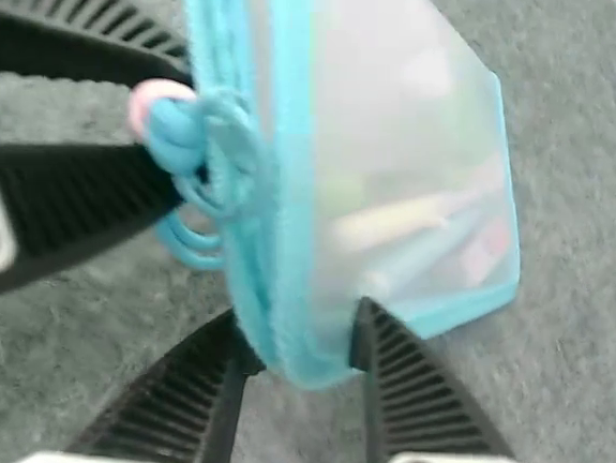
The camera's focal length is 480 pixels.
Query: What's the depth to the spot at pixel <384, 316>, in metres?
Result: 0.12 metres.
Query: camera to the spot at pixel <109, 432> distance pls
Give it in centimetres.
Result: 8 centimetres.
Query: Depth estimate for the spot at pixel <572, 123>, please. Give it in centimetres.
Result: 35 centimetres.
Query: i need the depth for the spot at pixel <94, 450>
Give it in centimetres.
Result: 8 centimetres.
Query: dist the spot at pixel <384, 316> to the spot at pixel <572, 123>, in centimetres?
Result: 30 centimetres.
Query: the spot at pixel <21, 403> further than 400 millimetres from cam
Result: No.
